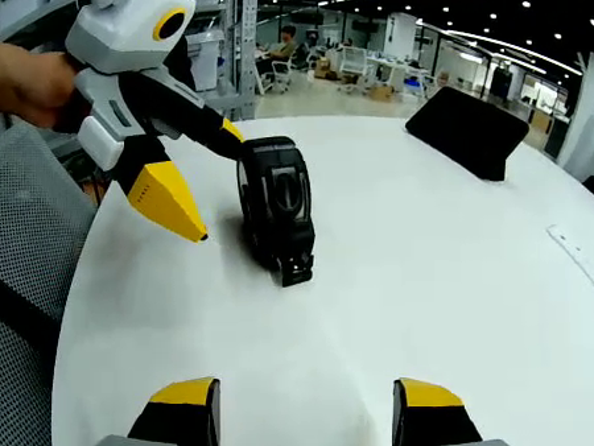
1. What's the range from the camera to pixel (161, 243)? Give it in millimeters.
approx. 240mm
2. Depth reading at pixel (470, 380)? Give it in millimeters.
approx. 141mm
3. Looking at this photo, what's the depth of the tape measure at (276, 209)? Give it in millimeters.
approx. 195mm
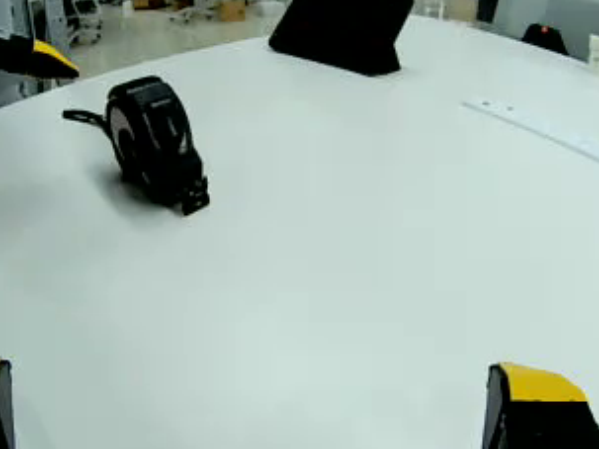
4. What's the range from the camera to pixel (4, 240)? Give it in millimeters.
approx. 261mm
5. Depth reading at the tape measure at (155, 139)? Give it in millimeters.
approx. 281mm
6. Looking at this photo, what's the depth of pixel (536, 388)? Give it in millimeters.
approx. 95mm
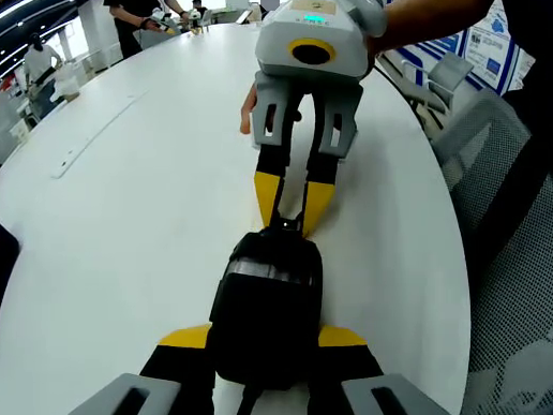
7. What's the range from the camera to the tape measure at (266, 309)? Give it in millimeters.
approx. 79mm
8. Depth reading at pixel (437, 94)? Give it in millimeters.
approx. 1458mm
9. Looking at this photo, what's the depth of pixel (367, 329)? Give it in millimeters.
approx. 153mm
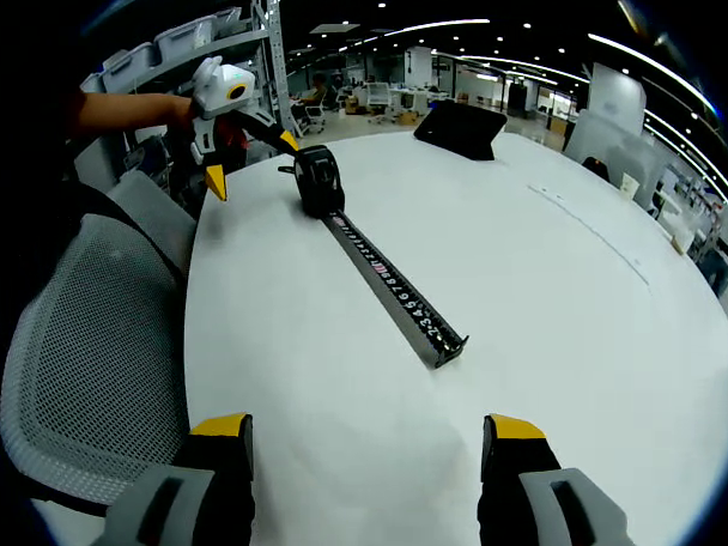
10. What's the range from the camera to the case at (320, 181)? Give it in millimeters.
approx. 293mm
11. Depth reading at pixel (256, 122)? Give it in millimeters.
approx. 292mm
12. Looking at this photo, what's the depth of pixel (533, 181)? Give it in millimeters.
approx. 416mm
